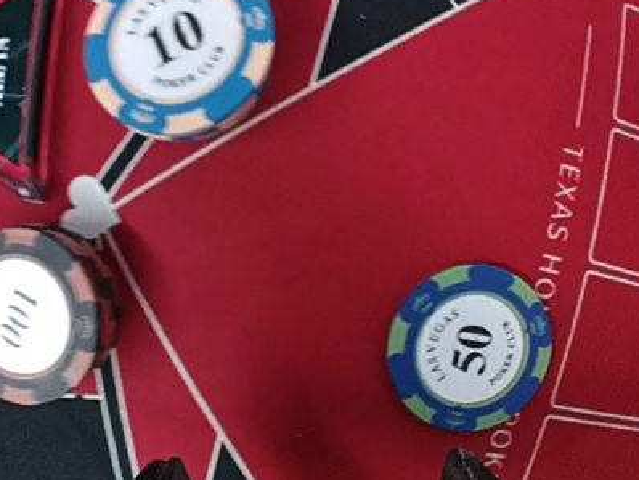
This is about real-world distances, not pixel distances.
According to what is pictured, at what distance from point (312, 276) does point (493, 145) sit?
2.09 inches

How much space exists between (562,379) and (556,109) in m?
0.067

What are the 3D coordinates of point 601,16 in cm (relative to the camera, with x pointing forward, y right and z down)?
(12.5, 7.6, -5.9)

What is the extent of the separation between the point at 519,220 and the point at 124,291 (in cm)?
9.5

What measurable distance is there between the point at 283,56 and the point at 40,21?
0.064 metres

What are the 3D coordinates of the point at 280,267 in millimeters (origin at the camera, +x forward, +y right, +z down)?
(125, -9, 6)

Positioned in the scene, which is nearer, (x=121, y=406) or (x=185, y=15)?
(x=185, y=15)

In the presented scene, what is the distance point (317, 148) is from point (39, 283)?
0.227ft

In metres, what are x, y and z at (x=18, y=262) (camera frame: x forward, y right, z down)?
(0.107, -0.065, 0.006)

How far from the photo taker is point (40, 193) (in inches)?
4.81

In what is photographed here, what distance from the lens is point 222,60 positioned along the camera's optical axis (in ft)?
0.331

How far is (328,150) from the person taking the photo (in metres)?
0.125

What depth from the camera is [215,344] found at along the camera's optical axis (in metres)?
0.124

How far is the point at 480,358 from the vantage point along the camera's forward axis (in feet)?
0.401

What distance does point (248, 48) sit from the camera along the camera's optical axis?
0.101 meters

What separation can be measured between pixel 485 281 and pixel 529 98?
0.151ft

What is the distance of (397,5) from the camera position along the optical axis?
125 mm

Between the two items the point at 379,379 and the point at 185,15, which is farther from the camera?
the point at 379,379

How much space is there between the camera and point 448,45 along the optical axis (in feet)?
0.411

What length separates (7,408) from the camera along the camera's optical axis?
0.124 m
